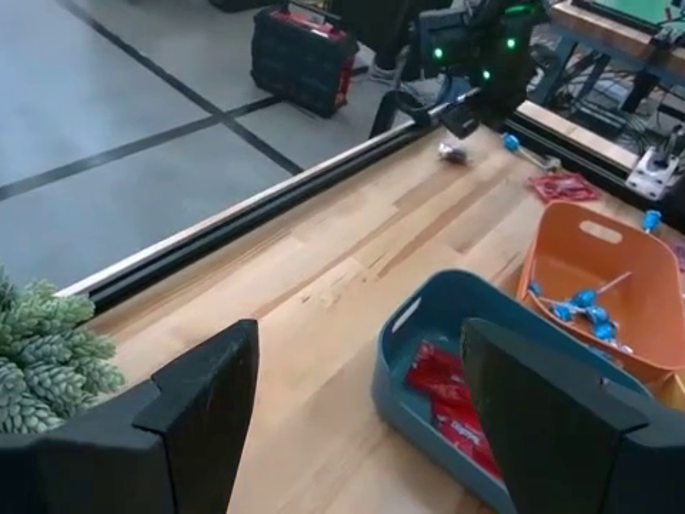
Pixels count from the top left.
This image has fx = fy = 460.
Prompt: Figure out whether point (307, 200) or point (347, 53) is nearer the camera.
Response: Point (307, 200)

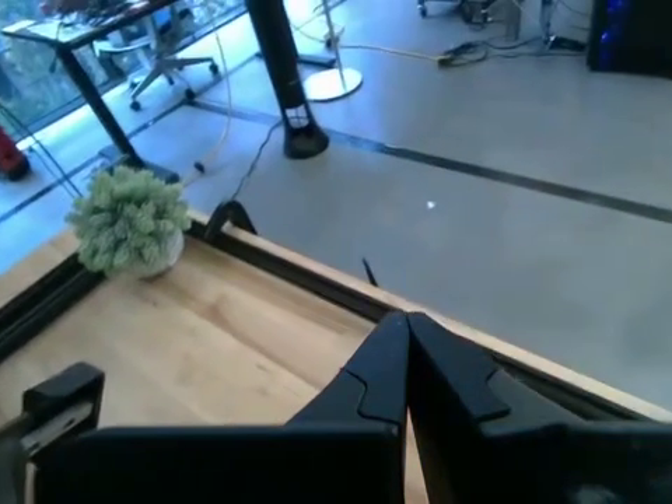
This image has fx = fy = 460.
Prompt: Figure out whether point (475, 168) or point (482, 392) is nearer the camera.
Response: Point (482, 392)

